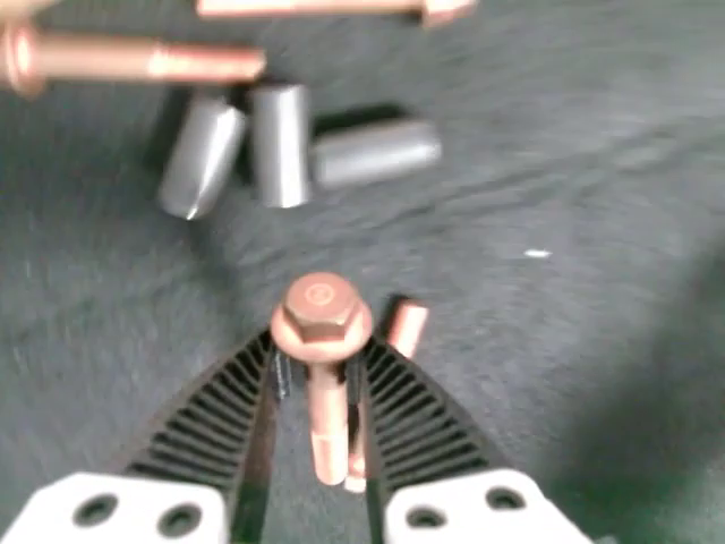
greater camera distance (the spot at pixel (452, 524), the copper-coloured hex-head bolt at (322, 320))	The copper-coloured hex-head bolt at (322, 320)
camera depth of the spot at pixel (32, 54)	0.141 m
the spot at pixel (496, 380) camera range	0.186 m
